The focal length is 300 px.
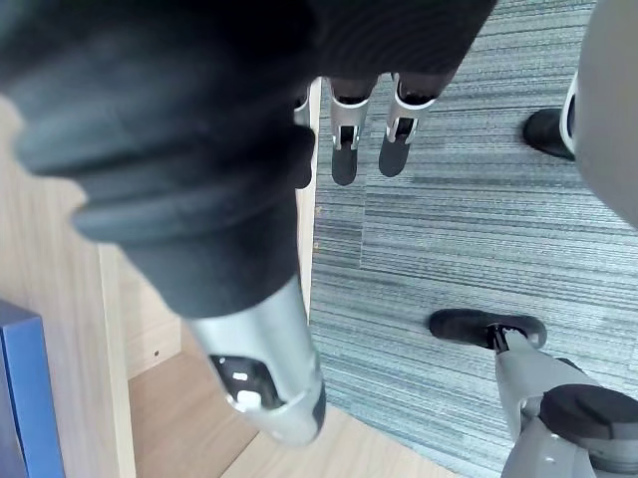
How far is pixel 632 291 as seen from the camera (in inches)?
17.88

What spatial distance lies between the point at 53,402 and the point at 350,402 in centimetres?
55.1

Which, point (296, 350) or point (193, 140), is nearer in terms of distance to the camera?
point (193, 140)

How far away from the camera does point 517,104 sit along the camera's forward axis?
48.1 cm

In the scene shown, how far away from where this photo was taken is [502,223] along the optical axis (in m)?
0.517

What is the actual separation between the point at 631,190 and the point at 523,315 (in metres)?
0.436

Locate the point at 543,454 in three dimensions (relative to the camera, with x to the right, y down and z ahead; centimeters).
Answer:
(16.6, 14.4, 20.9)

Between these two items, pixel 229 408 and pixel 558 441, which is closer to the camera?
pixel 558 441

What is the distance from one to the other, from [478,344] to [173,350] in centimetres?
68.9

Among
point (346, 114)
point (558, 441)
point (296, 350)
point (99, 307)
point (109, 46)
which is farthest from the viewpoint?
point (99, 307)

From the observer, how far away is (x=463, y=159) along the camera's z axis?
0.527 metres

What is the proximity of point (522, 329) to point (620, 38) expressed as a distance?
48.0cm

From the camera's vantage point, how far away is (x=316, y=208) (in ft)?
2.175

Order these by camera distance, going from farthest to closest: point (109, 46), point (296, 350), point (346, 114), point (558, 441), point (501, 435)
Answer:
point (501, 435)
point (558, 441)
point (346, 114)
point (296, 350)
point (109, 46)

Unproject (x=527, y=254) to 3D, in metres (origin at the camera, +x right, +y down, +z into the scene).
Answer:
(0.369, 0.006, 0.508)

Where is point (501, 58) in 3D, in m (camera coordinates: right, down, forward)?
(0.309, -0.309, 0.478)

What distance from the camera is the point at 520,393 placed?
309mm

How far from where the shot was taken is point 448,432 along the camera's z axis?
610 millimetres

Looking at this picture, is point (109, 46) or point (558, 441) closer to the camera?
point (109, 46)

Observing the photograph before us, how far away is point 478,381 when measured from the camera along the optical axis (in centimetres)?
57.3

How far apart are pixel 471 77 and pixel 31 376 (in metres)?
0.744

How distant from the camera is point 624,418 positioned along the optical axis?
202 millimetres

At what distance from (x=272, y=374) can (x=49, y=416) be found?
0.456 meters
